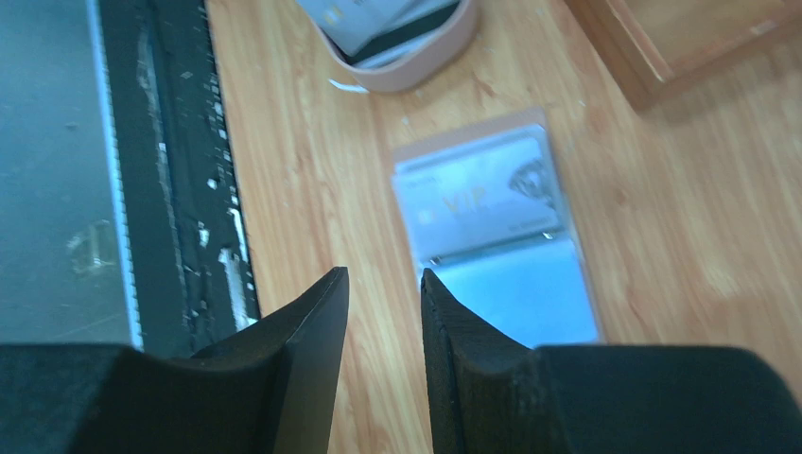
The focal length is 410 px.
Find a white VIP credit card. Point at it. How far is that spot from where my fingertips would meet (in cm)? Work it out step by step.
Where the fingertips would meet: pixel (381, 278), depth ≈ 14.9 cm
White VIP credit card: pixel (477, 189), depth ≈ 24.6 cm
Forward = object depth - fingertip depth = 24.6 - 14.9 = 9.7 cm
Right of the fingertips ≈ 5.4 cm
Down from the fingertips ≈ -4.1 cm
Total distance = √(forward² + right² + down²) = √(9.7² + 5.4² + (-4.1)²) = 11.8 cm
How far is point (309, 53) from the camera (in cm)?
31.8
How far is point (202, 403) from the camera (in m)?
0.047
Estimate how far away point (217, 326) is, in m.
0.322
